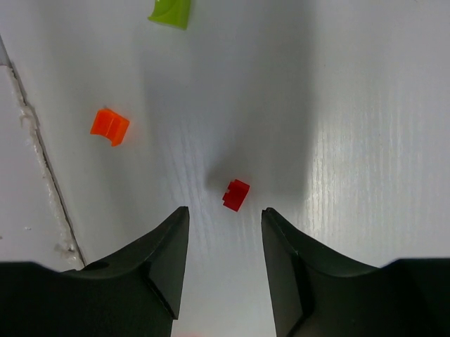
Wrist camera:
1. In a 1x2 grid whose cells are indexed by decreasing x, which cell contains the orange lego @ (110, 124), column 0 or column 1?
1) column 1
2) column 0
1
2. If you stood in front of the camera, facing it, which way, right or left, would you turn your head to look straight at the orange lego @ (110, 124)?
1) left
2) right
2
3. If your eyes travel up the frame, which of the orange lego @ (110, 124) or the red lego @ (236, 193) is the final one they meet?
1) the red lego
2) the orange lego
2
